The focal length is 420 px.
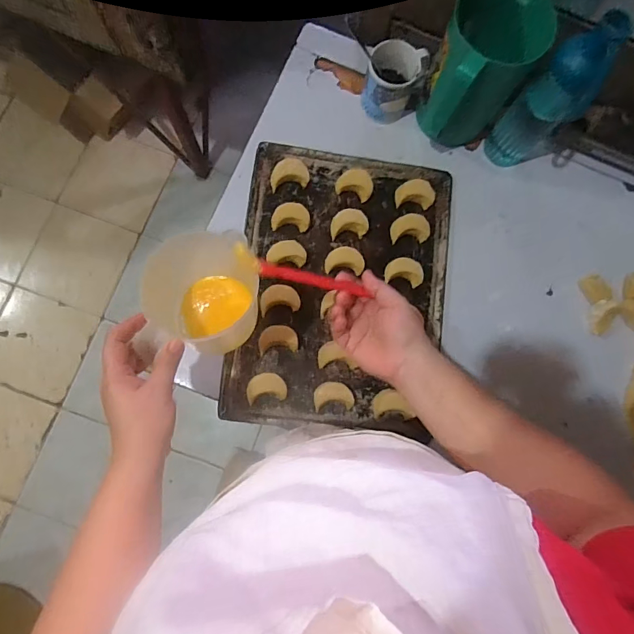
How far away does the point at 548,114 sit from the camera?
615 millimetres

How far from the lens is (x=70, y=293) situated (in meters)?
1.43

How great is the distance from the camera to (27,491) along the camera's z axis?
1317 mm

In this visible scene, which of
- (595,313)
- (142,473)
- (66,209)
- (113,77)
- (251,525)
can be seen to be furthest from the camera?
(66,209)

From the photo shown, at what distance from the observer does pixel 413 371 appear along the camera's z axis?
45.1 centimetres

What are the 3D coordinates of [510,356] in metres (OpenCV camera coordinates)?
(0.317, 0.065, 0.697)

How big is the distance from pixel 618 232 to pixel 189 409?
4.129ft

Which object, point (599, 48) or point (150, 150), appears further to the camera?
point (150, 150)

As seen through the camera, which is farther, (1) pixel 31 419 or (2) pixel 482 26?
(1) pixel 31 419

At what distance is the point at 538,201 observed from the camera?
30.10 inches

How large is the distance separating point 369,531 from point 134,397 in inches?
9.98

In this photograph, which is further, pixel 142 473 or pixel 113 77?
pixel 113 77

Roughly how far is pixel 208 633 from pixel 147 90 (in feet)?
4.88

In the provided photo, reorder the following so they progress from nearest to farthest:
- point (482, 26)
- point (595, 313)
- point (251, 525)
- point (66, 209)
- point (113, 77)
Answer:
point (251, 525) < point (482, 26) < point (595, 313) < point (113, 77) < point (66, 209)

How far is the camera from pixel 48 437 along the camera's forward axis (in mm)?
1342

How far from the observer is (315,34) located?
75.5cm

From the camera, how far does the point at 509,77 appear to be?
615 mm

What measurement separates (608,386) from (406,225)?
1.444ft

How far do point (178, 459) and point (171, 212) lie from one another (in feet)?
2.83

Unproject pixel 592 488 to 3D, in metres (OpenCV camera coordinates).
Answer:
(0.238, 0.149, 0.367)

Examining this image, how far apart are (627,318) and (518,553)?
0.69 metres

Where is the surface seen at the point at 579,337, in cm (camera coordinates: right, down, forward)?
(45.1, 3.5, 73.0)

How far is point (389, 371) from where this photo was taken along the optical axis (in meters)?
0.46
